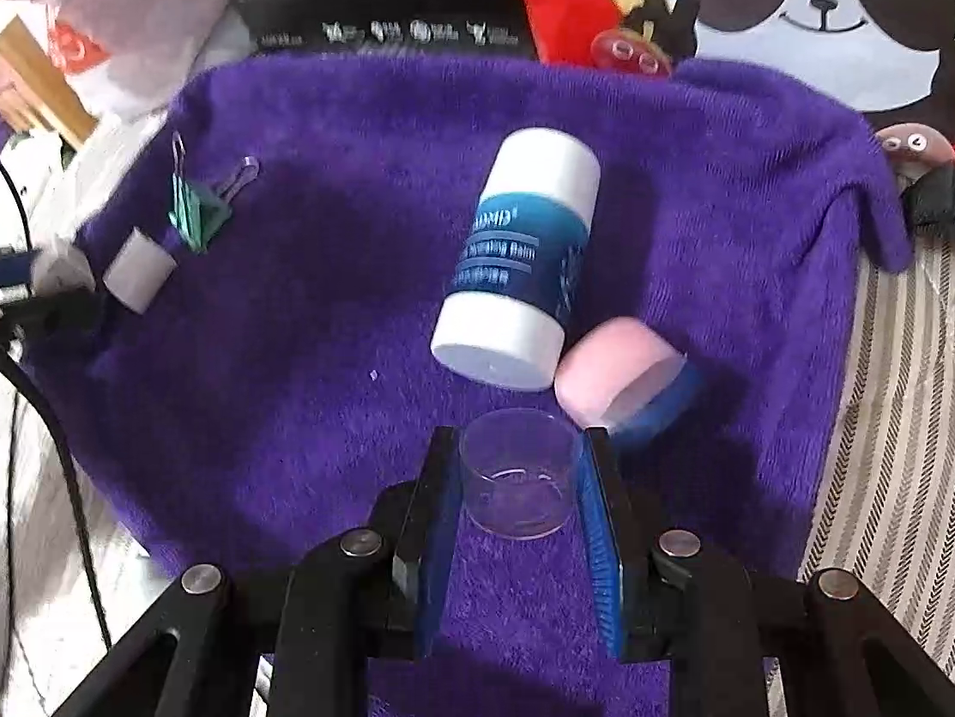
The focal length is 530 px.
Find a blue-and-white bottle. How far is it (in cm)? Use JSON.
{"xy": [519, 266], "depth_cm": 14.1}
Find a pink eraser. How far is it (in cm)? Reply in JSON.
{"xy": [617, 369], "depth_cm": 13.8}
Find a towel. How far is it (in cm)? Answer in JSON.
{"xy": [303, 326], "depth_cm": 19.0}
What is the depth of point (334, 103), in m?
0.225
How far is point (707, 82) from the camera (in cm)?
16.1
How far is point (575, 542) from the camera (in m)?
0.137
